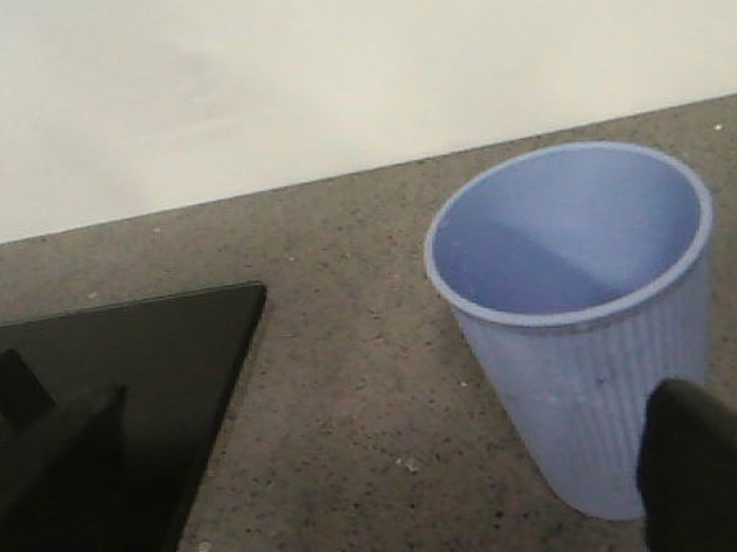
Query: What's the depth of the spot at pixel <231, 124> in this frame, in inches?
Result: 20 in.
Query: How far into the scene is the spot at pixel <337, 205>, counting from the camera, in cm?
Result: The depth is 49 cm.
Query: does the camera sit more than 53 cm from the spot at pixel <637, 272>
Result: No
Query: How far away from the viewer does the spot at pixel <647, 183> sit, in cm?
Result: Somewhere near 25 cm.
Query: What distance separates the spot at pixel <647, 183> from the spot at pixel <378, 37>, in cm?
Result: They're about 25 cm apart.
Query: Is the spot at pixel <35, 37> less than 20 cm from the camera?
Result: No
